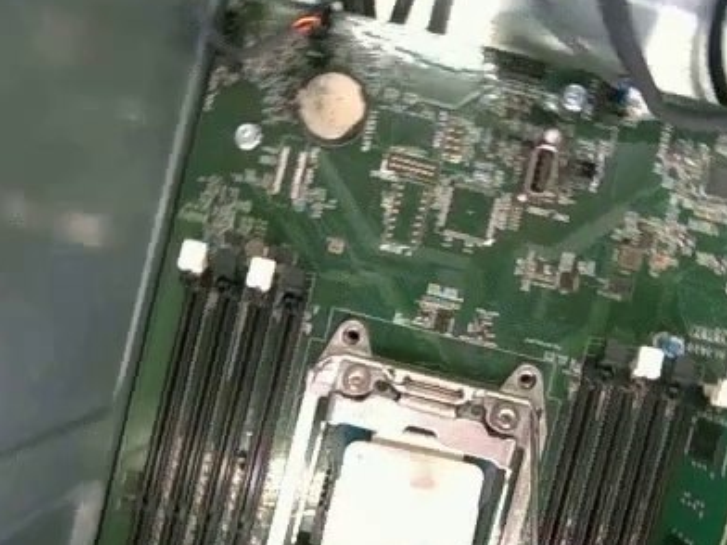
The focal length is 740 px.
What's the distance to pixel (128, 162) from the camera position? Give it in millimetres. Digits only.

195

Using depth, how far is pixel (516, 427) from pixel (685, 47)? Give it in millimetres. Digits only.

134

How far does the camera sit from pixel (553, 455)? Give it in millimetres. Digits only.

223

